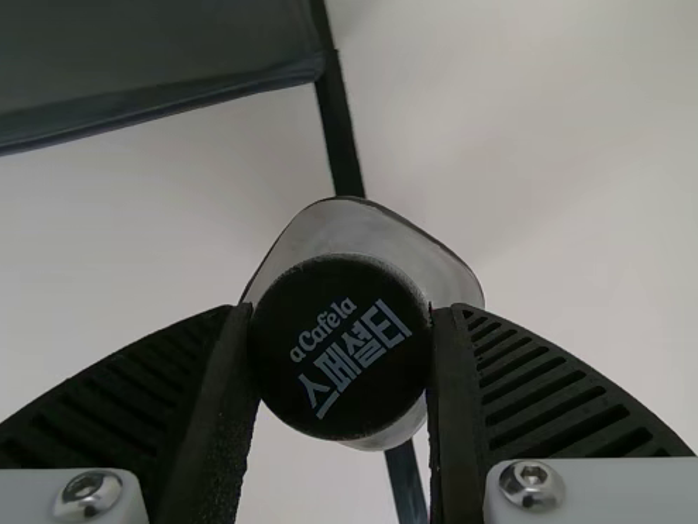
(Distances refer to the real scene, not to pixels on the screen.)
Say how far point column 660, row 265 is from point column 289, row 68. Answer: 25.6cm
closer to camera: point column 296, row 297 or point column 660, row 265? Answer: Point column 296, row 297
Determine whether point column 356, row 317 is positioned at a distance of less than 6cm from the camera. True or false? Answer: False
Point column 546, row 75 from point column 356, row 317, distance? Answer: 29.3cm
checking depth order, point column 112, row 27 or point column 506, row 113 nearer the camera? Answer: Point column 112, row 27
